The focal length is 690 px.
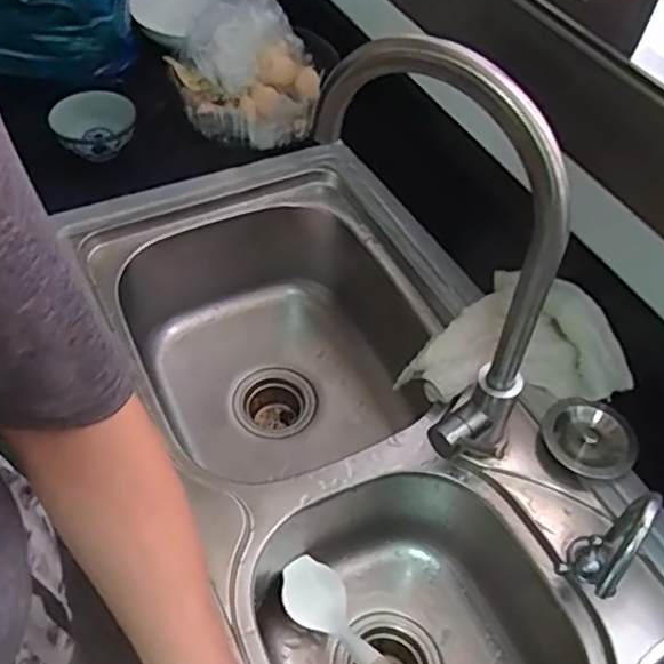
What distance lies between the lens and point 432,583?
2.454ft

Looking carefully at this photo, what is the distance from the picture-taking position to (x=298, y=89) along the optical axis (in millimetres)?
894

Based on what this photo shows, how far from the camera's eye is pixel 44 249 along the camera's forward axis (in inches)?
11.89

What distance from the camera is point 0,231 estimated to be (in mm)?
275

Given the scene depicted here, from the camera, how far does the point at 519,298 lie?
551 mm

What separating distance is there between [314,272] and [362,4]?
1.212 feet

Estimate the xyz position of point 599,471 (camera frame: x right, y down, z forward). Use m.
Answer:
(0.257, 0.135, 0.672)

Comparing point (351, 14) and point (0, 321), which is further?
point (351, 14)

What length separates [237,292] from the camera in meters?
1.000

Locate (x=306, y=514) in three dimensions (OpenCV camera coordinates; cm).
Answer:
(-2.5, 18.0, 67.1)

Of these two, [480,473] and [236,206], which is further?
[236,206]

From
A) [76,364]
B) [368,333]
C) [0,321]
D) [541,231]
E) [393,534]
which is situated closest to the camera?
[0,321]

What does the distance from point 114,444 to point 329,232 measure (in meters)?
0.673

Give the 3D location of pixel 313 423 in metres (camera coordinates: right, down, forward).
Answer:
(-0.025, 0.122, 0.911)

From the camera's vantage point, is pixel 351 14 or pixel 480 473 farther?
pixel 351 14

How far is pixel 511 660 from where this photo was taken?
2.299 ft

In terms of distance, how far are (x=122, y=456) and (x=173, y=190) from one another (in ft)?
1.853

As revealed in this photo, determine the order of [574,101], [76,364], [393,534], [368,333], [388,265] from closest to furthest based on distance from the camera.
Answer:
1. [76,364]
2. [574,101]
3. [393,534]
4. [388,265]
5. [368,333]

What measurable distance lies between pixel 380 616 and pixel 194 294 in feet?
1.657

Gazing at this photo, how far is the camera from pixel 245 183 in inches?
35.60

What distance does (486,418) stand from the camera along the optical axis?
64.7cm

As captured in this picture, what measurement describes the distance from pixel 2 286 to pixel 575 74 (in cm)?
57.2

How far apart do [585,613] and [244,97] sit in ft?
2.263
